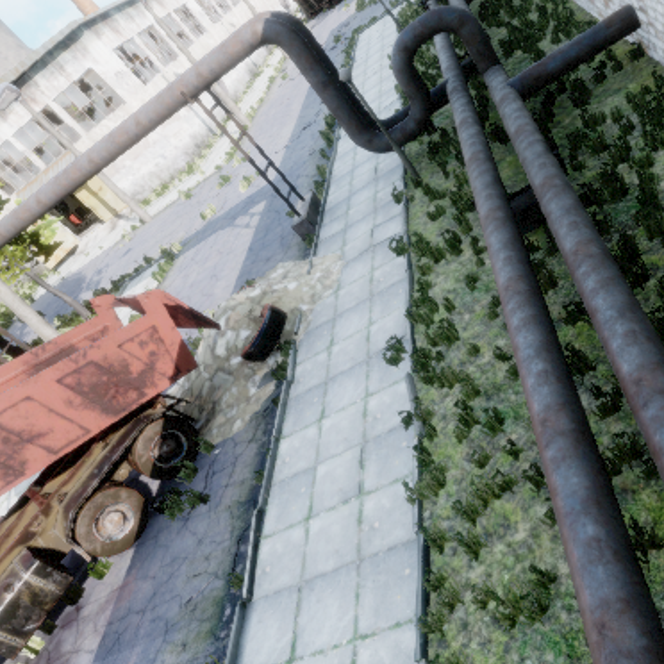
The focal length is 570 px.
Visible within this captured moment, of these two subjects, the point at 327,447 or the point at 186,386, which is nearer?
the point at 327,447

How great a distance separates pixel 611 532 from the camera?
15.3 feet

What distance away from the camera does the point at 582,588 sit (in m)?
4.52

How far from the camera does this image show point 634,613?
4161mm

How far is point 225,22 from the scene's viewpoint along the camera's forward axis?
53730mm

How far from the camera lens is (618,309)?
601cm

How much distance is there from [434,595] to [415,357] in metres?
3.86

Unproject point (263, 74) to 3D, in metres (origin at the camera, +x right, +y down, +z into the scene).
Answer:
(-6.01, -23.80, 52.48)

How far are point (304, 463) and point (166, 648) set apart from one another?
332cm

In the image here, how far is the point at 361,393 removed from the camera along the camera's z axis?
1043 centimetres

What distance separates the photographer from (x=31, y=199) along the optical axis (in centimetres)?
1751

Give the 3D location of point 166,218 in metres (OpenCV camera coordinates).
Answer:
(-8.84, -6.39, 32.87)

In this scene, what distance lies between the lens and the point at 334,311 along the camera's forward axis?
1315cm

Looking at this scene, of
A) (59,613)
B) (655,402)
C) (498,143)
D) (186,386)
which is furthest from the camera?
(186,386)

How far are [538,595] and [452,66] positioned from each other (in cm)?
1429

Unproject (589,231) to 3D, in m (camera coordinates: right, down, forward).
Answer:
(3.52, -1.38, 7.27)

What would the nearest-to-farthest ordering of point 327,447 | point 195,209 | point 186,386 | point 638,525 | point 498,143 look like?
point 638,525, point 327,447, point 498,143, point 186,386, point 195,209

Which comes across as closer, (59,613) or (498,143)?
(59,613)

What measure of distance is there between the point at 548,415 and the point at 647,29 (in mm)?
9793

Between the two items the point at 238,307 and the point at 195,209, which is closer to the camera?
the point at 238,307

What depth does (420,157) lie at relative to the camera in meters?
16.0

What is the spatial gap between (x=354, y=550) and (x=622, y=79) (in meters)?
11.2

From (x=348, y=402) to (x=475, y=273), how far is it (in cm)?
329
